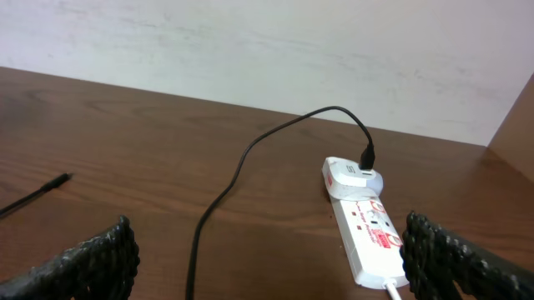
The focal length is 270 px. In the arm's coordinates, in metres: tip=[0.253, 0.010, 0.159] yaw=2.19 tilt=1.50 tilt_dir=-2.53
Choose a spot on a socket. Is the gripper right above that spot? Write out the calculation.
Socket: at (366, 237)
Going straight down, the gripper lands: below the picture
Error right in the picture ≈ 0.130 m
Error up in the picture ≈ 0.146 m
Picture right, in the arm's axes = (cos(yaw), sin(yaw)) = (cos(2.19), sin(2.19)) = (-0.580, 0.814)
Picture up, in the arm's axes = (-sin(yaw), cos(yaw)) = (-0.814, -0.580)
Move = error right × picture right + error up × picture up = 0.130 × (-0.580, 0.814) + 0.146 × (-0.814, -0.580) = (-0.194, 0.021) m
Goal = tip + move = (0.253, 0.010) + (-0.194, 0.021) = (0.059, 0.031) m
Length of the move = √((-0.194)² + 0.021²) = 0.195 m
Lined up (within 0.02 m)? 0.195 ≥ 0.02, so no
